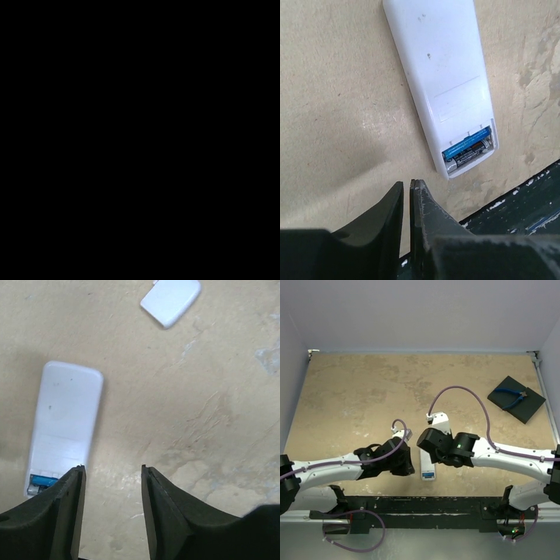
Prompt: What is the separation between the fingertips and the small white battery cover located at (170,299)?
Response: 16.8 cm.

